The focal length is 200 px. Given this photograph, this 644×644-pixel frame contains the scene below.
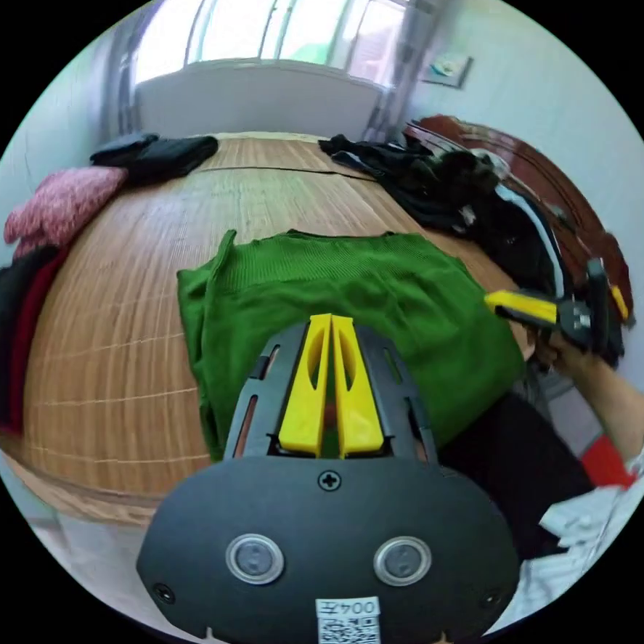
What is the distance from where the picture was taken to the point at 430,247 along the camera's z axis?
0.577m

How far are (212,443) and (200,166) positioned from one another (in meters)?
1.102

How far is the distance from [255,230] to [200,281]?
23.0 cm

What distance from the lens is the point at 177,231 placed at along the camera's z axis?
434 mm

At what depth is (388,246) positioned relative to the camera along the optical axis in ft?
1.723

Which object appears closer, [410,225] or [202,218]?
[202,218]

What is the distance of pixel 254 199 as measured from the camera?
1.895ft

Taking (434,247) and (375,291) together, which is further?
(434,247)

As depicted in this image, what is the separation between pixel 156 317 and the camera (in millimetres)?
302

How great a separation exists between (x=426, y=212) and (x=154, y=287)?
3.398ft

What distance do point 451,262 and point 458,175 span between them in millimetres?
569

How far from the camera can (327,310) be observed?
315 mm

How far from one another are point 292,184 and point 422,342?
0.732 meters

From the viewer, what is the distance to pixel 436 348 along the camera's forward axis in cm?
35.4

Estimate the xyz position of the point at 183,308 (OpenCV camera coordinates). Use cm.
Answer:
(-23.8, -2.2, 30.5)

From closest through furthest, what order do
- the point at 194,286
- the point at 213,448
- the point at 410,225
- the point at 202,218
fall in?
1. the point at 213,448
2. the point at 194,286
3. the point at 202,218
4. the point at 410,225

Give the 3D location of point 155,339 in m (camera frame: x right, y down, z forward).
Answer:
(-0.285, 0.029, 0.281)

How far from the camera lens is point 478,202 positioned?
29.15 inches

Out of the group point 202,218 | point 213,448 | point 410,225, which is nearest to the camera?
point 213,448

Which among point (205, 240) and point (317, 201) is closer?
point (205, 240)

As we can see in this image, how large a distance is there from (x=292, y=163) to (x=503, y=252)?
117.1 centimetres

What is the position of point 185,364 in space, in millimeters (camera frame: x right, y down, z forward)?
(-213, 65, 275)

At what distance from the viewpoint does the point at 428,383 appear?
31.2 centimetres
